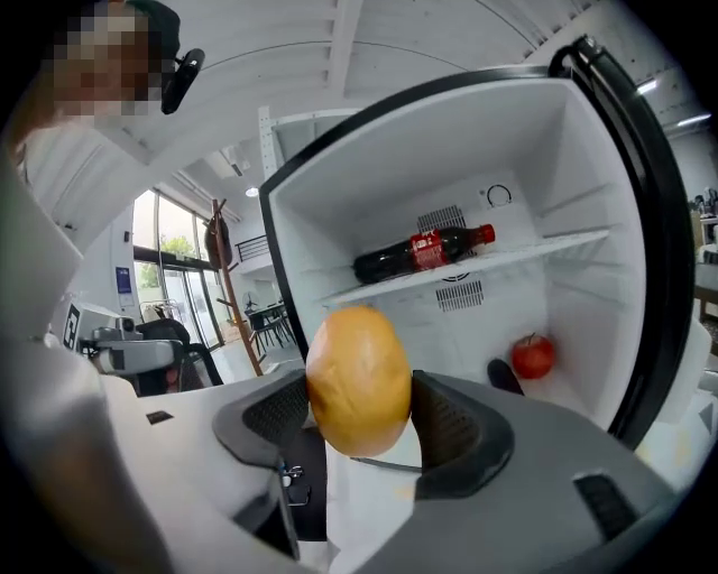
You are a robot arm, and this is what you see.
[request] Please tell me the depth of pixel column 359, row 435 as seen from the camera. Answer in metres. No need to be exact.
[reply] 0.07 m
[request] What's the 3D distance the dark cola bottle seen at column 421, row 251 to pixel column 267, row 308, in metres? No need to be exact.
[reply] 3.46 m
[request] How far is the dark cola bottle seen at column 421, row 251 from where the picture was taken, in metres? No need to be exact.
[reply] 0.24 m
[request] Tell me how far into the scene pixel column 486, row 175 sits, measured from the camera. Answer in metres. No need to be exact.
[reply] 0.23 m
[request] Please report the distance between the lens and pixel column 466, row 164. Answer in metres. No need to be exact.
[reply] 0.20 m
